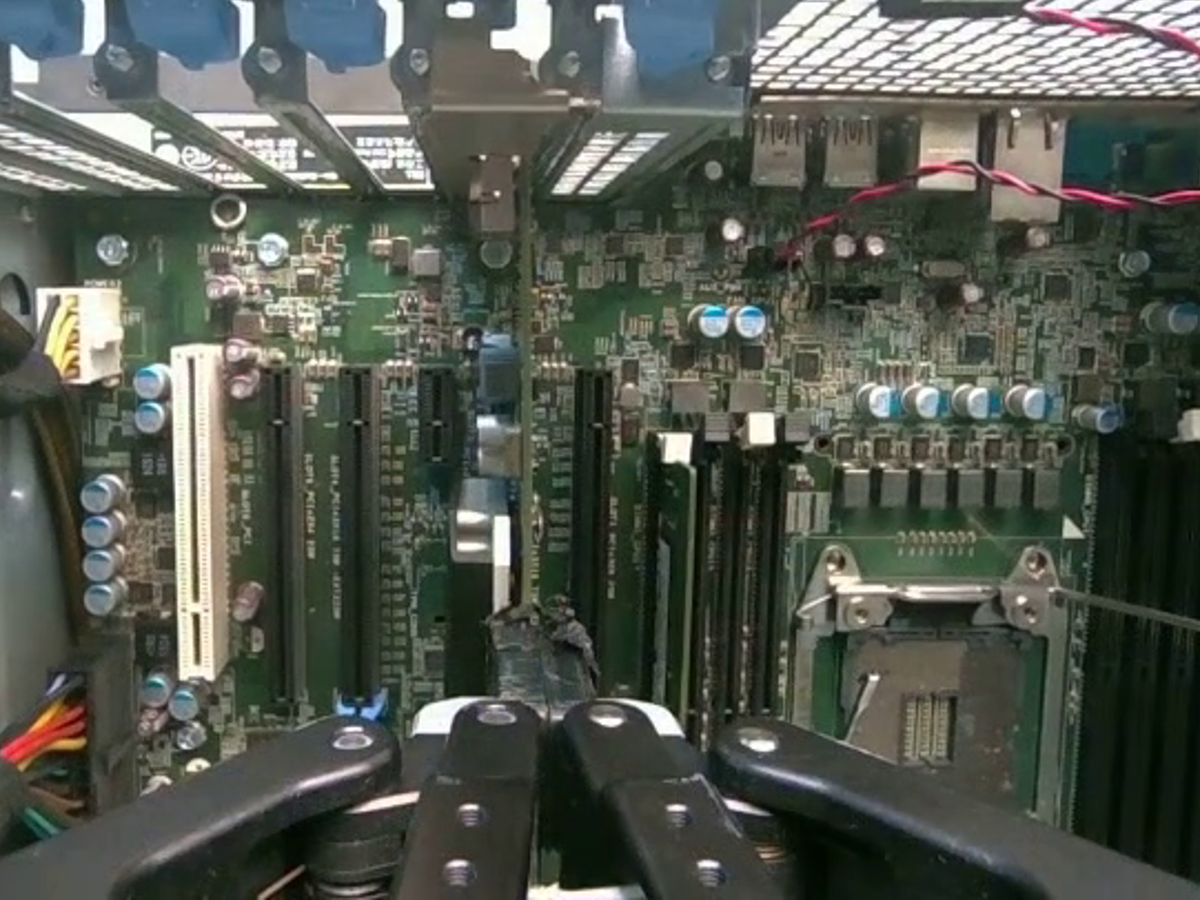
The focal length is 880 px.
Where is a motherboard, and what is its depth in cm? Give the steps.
Pixel: (688, 422)
Edge pixels: (85, 439), (1094, 479)
Size in the image = √((1094 - 85)² + (479 - 439)²) = 1010 px
Real size ≈ 27.3 cm
Depth = focal length · real size / size in the image = 880 · 27.3 / 1010 = 23.8 cm
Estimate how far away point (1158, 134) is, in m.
0.22
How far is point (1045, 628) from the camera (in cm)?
23.8
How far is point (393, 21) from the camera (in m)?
0.12
